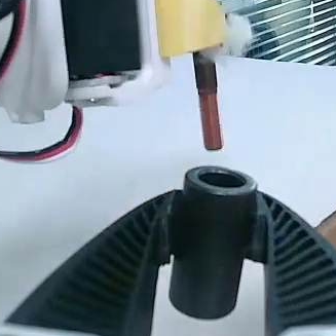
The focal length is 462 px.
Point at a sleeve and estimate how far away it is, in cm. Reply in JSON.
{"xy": [212, 264], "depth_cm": 11.4}
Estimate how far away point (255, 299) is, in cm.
20.3
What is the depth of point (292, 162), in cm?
31.0
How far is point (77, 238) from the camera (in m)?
0.27
